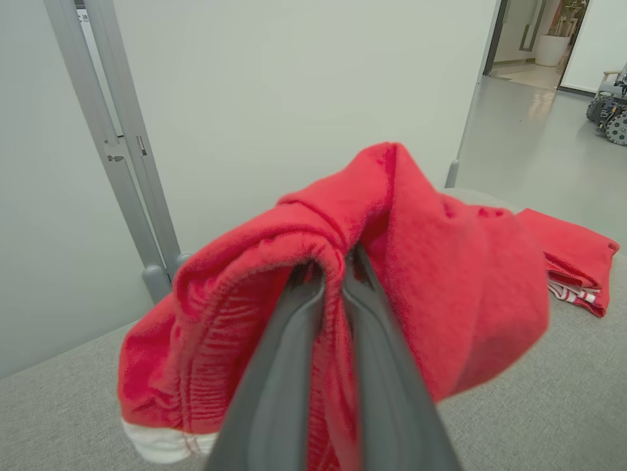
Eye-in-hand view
The camera depth at point (60,301) is 0.59 meters.
Measured from the camera, the closer of point (105,197) and point (604,371) is point (604,371).
The camera sees point (53,191) at a depth of 0.51 meters.
Of the two, point (199,101) and point (515,181), the one nearest the camera is point (199,101).
From the lens, point (476,52) is about 0.91 meters away.
The segment joining point (604,371) and point (199,101) has a length of 0.70 meters.
